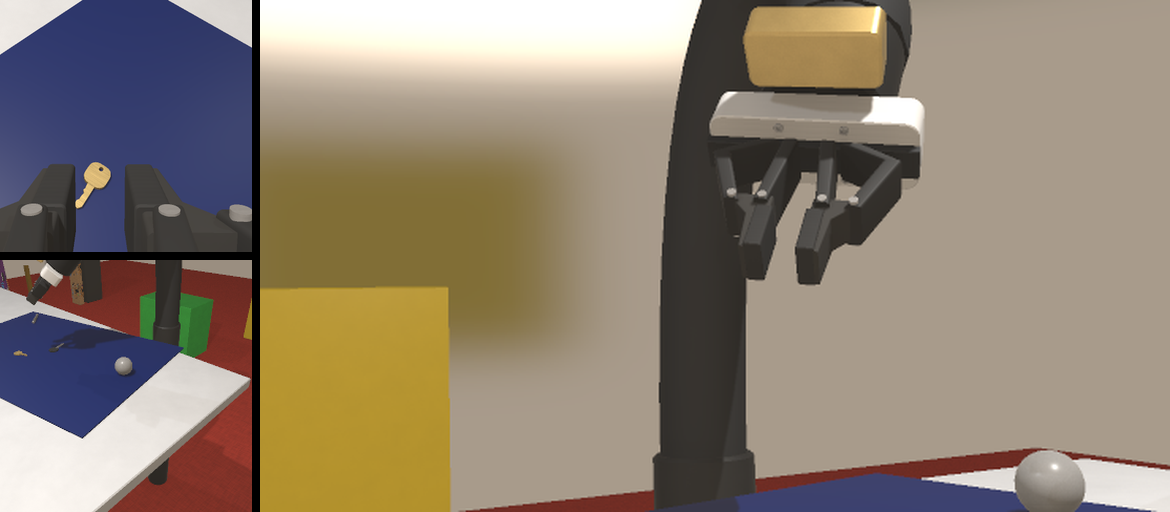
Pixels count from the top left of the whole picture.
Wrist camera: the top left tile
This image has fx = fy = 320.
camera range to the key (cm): 26
